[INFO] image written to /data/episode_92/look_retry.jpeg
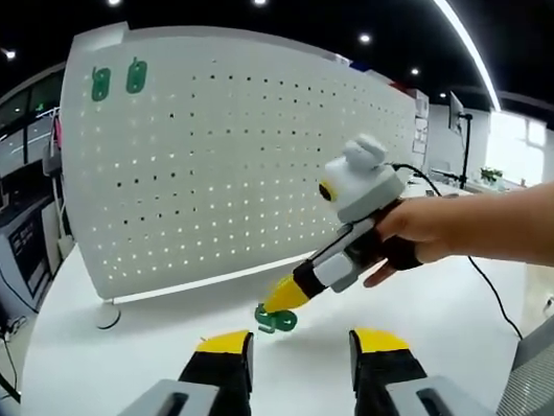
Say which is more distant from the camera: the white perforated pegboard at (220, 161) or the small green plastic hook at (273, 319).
white perforated pegboard
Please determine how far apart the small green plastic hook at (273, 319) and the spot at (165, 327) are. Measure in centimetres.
15.7
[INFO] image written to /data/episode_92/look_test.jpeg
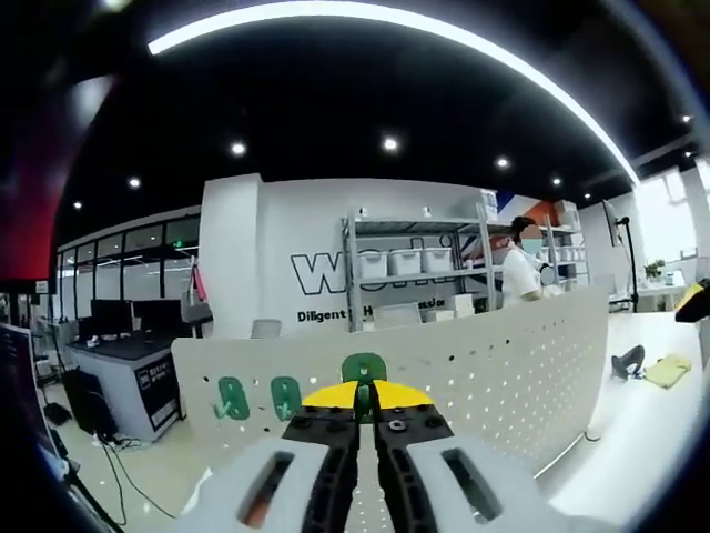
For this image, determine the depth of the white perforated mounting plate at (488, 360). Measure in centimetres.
21.0
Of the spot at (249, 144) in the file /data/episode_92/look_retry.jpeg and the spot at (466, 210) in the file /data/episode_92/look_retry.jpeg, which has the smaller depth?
spot at (466, 210) in the file /data/episode_92/look_retry.jpeg
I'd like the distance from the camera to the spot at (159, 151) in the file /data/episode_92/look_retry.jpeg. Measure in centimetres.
24.9
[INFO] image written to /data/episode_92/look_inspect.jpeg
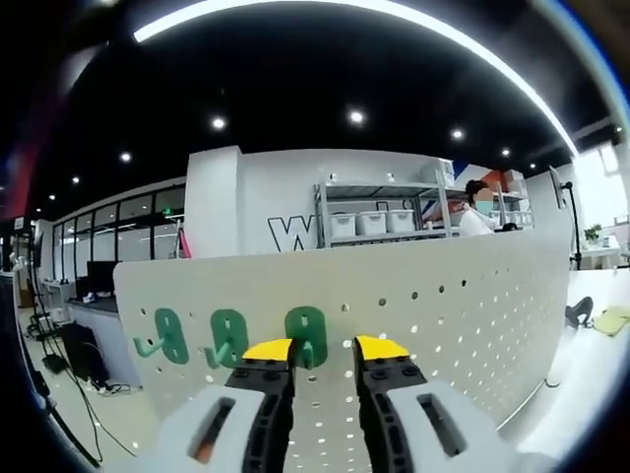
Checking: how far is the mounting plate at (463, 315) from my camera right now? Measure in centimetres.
13.8
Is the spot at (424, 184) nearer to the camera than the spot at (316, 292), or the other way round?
spot at (316, 292)
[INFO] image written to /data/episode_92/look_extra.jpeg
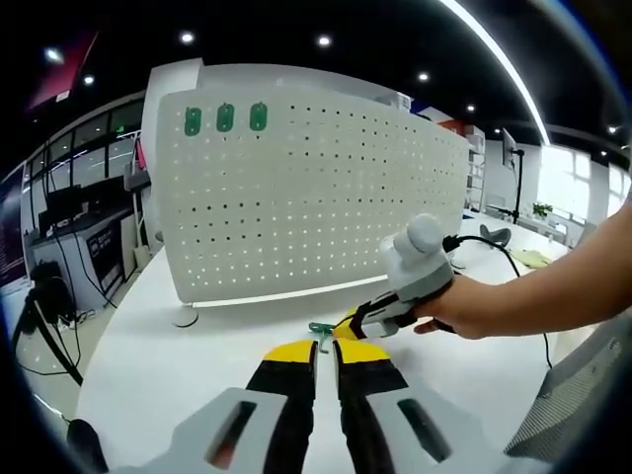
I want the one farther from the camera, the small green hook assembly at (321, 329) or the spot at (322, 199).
spot at (322, 199)
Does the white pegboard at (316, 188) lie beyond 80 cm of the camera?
No.
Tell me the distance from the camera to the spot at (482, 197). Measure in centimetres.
357.8
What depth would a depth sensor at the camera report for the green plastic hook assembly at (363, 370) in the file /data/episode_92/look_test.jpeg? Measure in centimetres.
12.3
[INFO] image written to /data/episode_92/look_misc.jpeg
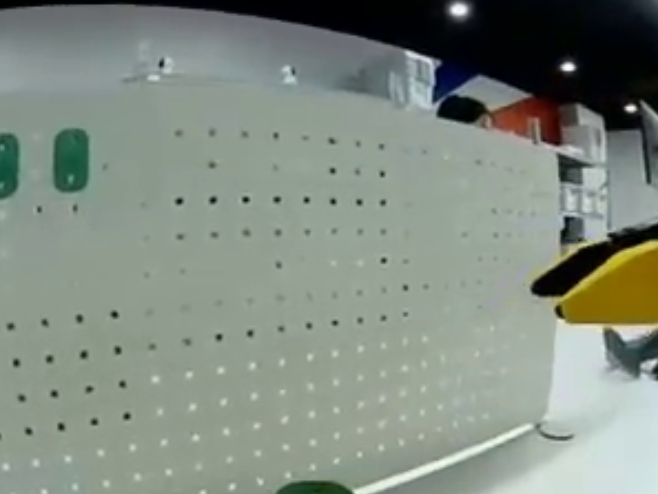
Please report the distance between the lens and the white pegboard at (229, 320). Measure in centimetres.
34.6
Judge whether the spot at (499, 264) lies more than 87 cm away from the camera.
No.
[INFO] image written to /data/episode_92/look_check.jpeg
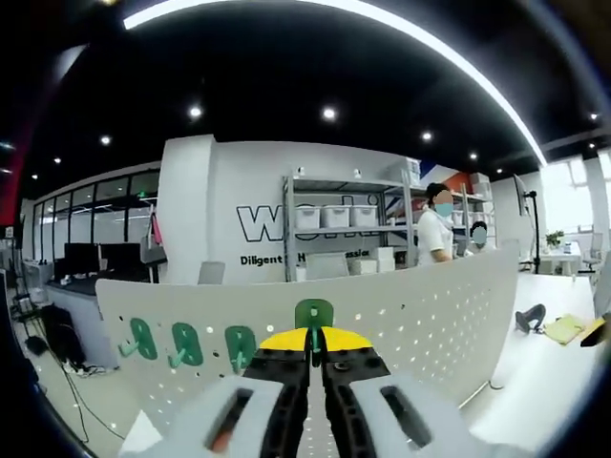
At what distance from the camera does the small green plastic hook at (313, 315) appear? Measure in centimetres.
12.0
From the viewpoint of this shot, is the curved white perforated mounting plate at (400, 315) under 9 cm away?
No.
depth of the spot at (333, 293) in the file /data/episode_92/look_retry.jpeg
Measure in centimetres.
31.3
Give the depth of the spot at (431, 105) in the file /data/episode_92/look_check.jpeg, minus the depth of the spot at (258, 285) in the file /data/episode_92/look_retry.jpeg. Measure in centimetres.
177.7
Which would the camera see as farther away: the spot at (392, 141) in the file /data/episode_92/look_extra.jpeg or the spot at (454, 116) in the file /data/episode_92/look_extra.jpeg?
spot at (454, 116) in the file /data/episode_92/look_extra.jpeg
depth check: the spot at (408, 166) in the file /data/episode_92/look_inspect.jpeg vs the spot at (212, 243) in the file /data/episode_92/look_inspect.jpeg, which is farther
spot at (408, 166) in the file /data/episode_92/look_inspect.jpeg
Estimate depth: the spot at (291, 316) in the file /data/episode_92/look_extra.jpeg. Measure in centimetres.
33.2
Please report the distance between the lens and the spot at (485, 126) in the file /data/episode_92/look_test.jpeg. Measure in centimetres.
220.8
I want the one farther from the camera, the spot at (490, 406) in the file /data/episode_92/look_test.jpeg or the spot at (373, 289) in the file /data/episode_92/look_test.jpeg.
spot at (373, 289) in the file /data/episode_92/look_test.jpeg
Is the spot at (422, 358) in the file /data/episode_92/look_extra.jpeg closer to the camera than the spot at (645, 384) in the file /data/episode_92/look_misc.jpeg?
Yes.
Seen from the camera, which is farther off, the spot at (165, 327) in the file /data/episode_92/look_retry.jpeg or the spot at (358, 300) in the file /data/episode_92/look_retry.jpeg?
spot at (358, 300) in the file /data/episode_92/look_retry.jpeg
